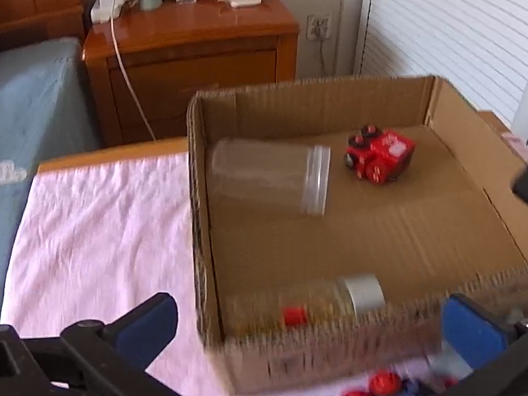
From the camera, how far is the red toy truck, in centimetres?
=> Around 35.9cm.
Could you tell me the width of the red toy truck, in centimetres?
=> Around 5.7cm.
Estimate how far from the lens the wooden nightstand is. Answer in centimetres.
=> Around 81.4cm.
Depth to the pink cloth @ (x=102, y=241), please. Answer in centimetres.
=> Around 31.8cm.
